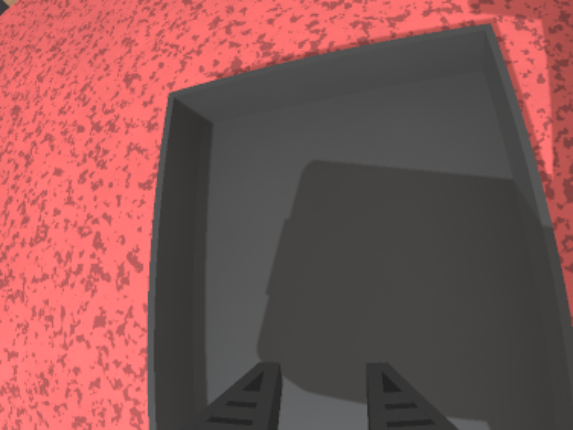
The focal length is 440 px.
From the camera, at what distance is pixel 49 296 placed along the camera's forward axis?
0.210 meters

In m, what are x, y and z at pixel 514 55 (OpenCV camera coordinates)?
(0.097, -0.068, 0.163)

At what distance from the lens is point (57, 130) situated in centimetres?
25.2

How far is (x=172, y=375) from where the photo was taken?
15.3 cm

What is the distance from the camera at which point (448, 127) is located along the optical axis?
0.528 ft

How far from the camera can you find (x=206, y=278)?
0.177 meters

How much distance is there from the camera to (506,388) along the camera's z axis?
125 millimetres

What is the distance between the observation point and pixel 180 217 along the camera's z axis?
0.177m

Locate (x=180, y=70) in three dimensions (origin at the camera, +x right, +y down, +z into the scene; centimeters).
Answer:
(-5.9, -7.7, 22.7)

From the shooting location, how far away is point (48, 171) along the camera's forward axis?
0.793ft

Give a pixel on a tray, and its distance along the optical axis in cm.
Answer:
(358, 267), 15.6 cm

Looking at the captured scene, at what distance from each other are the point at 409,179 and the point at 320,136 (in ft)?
0.137
